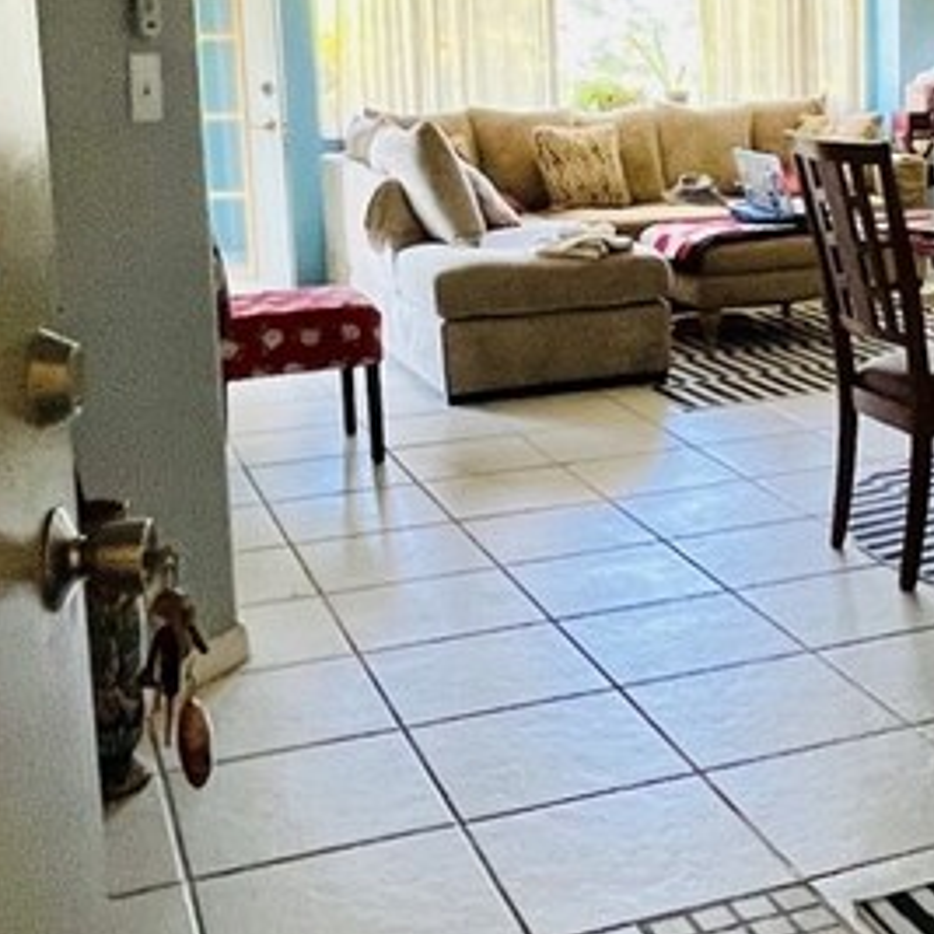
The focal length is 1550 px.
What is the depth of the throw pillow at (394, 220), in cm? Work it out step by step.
Edge pixels: (375, 185), (413, 246)
Real size ≈ 26.8 cm
Apparent size = sqrt((413 - 375)^2 + (246 - 185)^2) = 72 px
Depth = focal length * real size / apparent size = 1550 * 26.8 / 72 = 576.9 cm
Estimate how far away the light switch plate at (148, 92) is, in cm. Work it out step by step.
Edge pixels: (145, 51), (147, 124)
Real size ≈ 13.4 cm
Apparent size = sqrt((147 - 145)^2 + (124 - 51)^2) = 73 px
Depth = focal length * real size / apparent size = 1550 * 13.4 / 73 = 284.5 cm
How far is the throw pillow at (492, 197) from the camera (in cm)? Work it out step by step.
Edge pixels: (458, 153), (490, 231)
Real size ≈ 32.8 cm
Apparent size = sqrt((490 - 458)^2 + (231 - 153)^2) = 84 px
Depth = focal length * real size / apparent size = 1550 * 32.8 / 84 = 605.2 cm
